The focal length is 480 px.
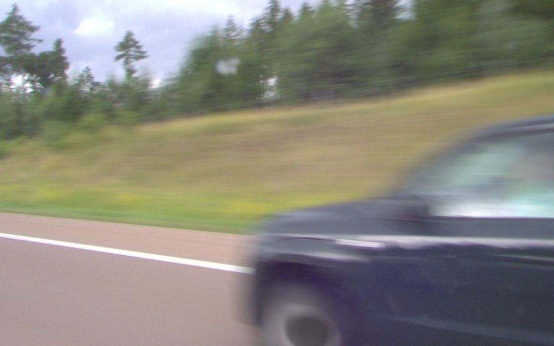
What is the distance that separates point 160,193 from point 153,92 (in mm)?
24558

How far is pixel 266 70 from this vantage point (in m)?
36.8

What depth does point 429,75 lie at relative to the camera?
27.1 meters

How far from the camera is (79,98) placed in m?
48.3

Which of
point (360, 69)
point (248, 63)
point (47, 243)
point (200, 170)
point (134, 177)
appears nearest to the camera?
point (47, 243)

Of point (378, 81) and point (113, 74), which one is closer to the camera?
point (378, 81)

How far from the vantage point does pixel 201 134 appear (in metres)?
26.0

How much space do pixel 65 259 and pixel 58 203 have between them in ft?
38.6

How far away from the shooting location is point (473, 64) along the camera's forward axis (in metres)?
26.1

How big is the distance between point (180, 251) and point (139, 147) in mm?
19292

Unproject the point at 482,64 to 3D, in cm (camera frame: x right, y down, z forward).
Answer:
(1156, -590, 2543)

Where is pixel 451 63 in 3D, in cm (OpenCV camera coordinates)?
(957, -577, 2495)

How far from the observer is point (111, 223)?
13.9 meters

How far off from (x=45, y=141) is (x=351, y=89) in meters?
20.3

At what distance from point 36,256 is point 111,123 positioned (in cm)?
2954

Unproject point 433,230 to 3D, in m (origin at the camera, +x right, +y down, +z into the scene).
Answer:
(0.90, 0.32, 2.67)

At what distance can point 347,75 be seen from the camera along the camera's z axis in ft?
107

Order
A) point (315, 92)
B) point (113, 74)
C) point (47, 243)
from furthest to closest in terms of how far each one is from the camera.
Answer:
point (113, 74) > point (315, 92) > point (47, 243)

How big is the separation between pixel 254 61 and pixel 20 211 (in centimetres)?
2214

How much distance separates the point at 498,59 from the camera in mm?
25280

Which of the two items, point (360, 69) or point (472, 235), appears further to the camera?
point (360, 69)

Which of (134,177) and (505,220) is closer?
(505,220)

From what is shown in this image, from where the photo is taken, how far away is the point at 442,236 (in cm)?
253
